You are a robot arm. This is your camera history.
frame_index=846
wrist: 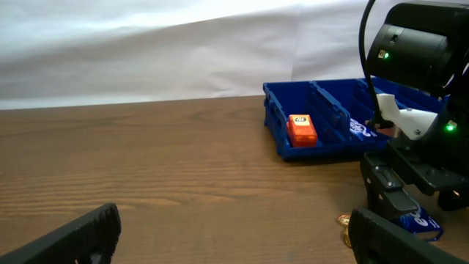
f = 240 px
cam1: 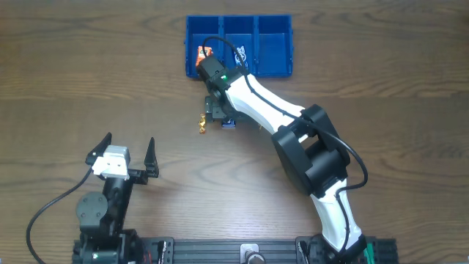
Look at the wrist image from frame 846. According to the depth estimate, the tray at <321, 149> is 37.2 cm from the camera.
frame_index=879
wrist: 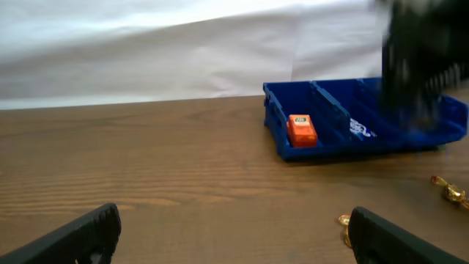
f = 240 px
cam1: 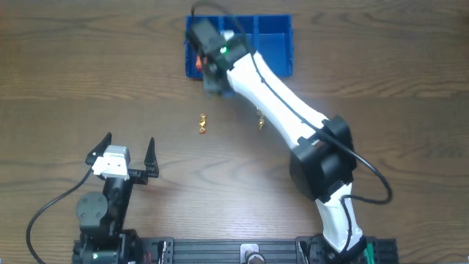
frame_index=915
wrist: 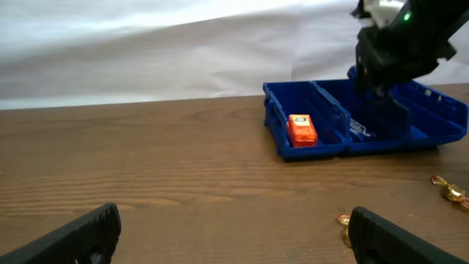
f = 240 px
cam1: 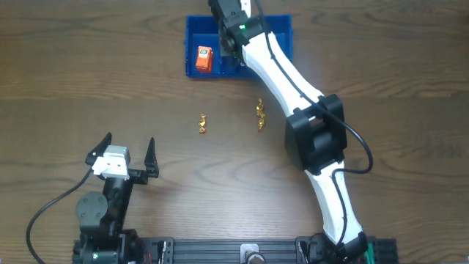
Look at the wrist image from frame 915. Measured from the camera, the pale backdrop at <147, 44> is 54.4 cm away.
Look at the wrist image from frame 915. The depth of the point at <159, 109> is 58.1 cm.
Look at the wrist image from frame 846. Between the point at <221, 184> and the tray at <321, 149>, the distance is 16.6 cm.
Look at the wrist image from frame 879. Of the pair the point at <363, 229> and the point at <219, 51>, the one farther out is the point at <219, 51>.
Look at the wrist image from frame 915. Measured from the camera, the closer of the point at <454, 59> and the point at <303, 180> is the point at <303, 180>.
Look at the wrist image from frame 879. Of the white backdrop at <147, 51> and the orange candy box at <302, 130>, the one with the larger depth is the white backdrop.
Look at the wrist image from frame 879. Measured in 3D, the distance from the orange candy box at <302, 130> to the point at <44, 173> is 43.0 cm.
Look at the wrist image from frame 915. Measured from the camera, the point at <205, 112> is 55.7 cm away.
